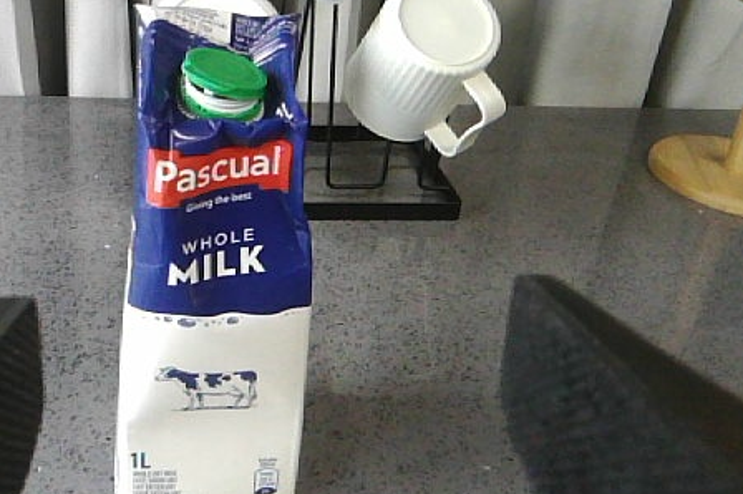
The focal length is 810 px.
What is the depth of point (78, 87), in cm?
72.6
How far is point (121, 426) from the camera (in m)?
0.32
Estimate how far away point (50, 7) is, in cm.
71.4
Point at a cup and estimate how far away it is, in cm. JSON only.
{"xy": [425, 53], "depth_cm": 49.7}
